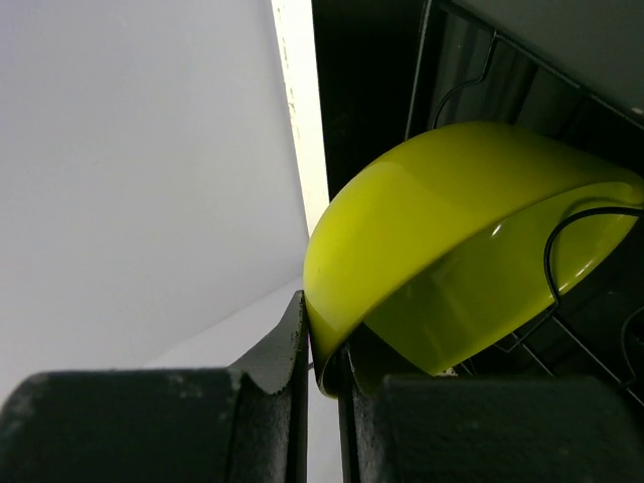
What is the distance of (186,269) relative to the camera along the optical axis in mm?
659

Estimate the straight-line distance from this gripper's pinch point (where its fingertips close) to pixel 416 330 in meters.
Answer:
0.062

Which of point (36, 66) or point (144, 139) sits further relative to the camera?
point (144, 139)

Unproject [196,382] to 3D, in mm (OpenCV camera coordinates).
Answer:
(-12, 12, 35)

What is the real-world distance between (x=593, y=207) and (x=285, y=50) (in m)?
0.379

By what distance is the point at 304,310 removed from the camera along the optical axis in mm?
128

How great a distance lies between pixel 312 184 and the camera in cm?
58.8

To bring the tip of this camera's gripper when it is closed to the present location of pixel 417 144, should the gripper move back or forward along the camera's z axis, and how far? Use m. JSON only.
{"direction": "back", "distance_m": 0.041}

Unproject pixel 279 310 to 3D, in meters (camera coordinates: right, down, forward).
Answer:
(-0.111, 0.137, 0.869)

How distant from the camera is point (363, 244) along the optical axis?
0.101 metres

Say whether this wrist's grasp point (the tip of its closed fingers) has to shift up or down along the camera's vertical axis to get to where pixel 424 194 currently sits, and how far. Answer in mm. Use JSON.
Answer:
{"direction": "up", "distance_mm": 31}

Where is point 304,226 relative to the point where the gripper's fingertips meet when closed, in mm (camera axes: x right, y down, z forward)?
(-48, -58, 614)

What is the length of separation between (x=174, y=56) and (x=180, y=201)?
202 mm

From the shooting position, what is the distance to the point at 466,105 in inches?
7.27

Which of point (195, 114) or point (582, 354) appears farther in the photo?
point (195, 114)

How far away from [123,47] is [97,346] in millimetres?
517

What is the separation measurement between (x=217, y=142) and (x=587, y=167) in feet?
1.571

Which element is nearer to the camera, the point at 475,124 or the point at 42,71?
the point at 475,124

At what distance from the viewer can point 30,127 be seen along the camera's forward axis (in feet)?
1.230

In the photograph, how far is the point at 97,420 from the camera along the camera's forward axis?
0.032 metres

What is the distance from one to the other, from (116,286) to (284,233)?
29.3 centimetres

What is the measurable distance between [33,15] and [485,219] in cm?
40.4

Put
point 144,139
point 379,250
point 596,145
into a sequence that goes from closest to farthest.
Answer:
point 379,250 → point 596,145 → point 144,139

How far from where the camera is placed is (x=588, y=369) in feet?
0.685

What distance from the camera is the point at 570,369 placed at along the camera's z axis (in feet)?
0.730

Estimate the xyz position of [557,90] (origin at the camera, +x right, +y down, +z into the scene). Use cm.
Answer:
(8.5, -5.9, 14.6)

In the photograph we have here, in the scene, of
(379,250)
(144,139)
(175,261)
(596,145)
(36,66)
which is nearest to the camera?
(379,250)
